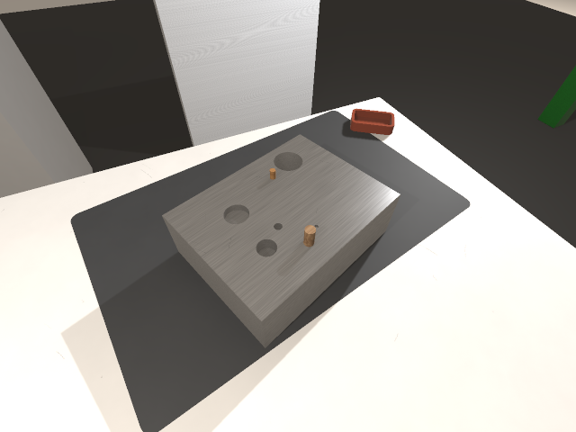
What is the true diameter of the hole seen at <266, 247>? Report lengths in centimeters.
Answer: 2.1 centimetres.
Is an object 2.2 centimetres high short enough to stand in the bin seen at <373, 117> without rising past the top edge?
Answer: No.
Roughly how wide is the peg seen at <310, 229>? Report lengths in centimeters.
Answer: 1.1 centimetres.
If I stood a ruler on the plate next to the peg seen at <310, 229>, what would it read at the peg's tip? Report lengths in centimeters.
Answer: 2.1 centimetres.
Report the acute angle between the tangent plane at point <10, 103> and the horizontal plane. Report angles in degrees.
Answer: 90 deg.
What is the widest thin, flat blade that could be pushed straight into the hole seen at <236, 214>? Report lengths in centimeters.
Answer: 2.8 centimetres.
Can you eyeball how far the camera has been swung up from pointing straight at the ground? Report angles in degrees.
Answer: 40 deg.
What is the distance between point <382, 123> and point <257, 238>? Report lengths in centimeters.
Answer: 37.0 centimetres.
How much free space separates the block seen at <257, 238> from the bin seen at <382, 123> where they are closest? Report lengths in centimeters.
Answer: 14.9 centimetres.
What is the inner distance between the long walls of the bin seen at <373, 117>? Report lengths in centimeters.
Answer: 3.7 centimetres.
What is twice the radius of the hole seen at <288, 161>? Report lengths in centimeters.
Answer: 3.7 centimetres.
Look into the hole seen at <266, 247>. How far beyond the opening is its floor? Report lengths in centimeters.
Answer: 1.6 centimetres.
